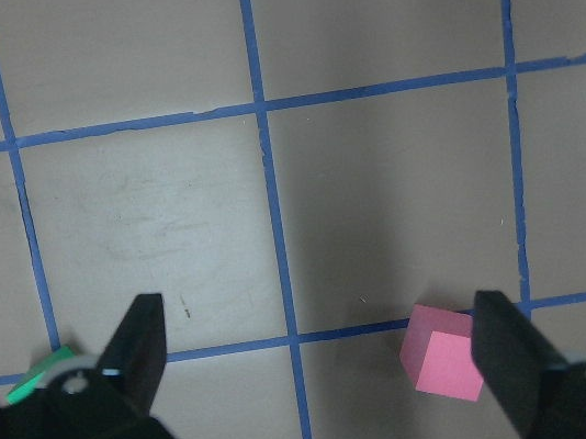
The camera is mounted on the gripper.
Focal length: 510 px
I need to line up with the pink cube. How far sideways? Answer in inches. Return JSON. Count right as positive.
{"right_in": 4.9}
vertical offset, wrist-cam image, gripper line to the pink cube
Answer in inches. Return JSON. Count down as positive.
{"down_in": 7.3}
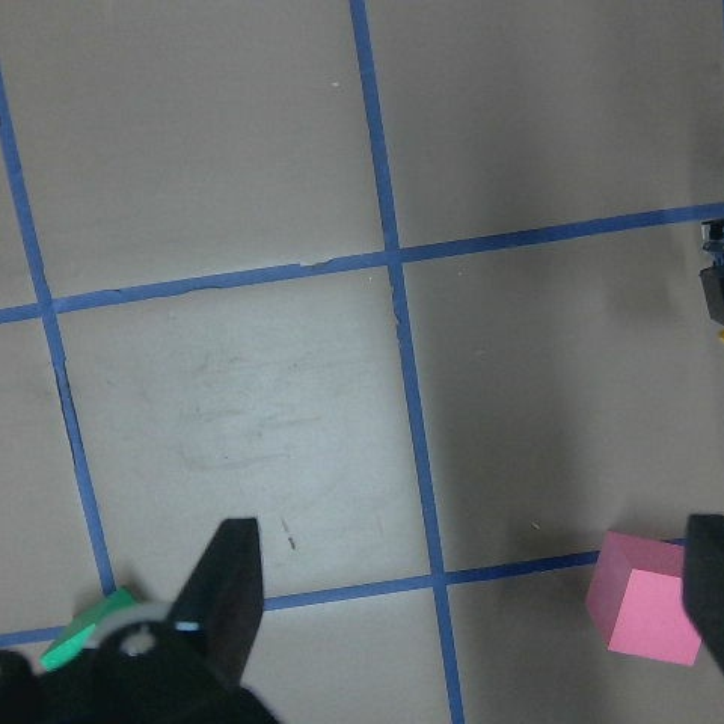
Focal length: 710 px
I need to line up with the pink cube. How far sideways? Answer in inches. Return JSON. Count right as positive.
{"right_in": 4.8}
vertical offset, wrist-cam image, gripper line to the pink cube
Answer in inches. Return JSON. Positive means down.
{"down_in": 7.1}
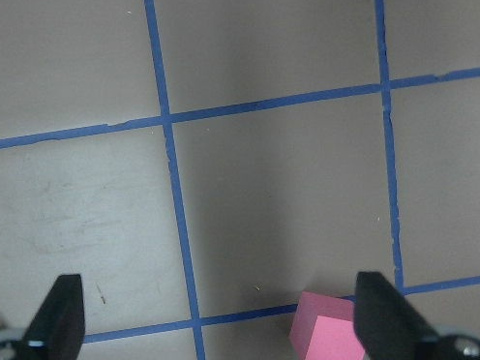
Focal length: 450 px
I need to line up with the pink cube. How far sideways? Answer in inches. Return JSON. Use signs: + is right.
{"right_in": 5.0}
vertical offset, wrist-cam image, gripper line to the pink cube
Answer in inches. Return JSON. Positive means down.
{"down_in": 7.8}
